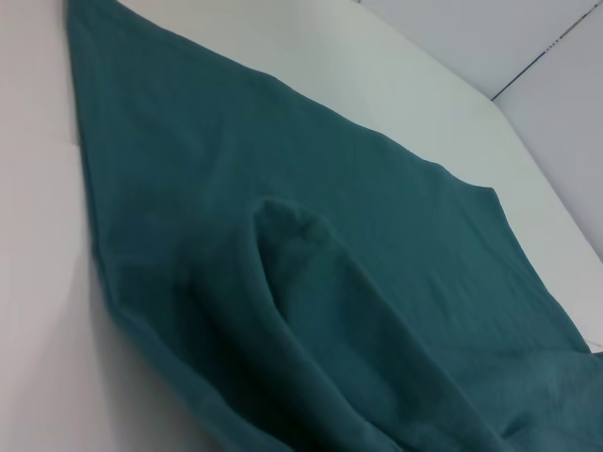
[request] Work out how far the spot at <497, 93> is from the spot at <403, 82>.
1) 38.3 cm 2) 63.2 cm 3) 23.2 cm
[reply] 1
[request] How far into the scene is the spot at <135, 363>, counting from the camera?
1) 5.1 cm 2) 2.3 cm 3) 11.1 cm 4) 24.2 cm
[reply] 4
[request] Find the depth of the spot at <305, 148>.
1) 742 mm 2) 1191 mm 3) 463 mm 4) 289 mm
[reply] 3
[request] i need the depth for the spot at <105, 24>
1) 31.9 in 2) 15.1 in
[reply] 2
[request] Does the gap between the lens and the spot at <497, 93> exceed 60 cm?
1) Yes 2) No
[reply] 1
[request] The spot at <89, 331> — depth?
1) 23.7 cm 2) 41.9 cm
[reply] 1
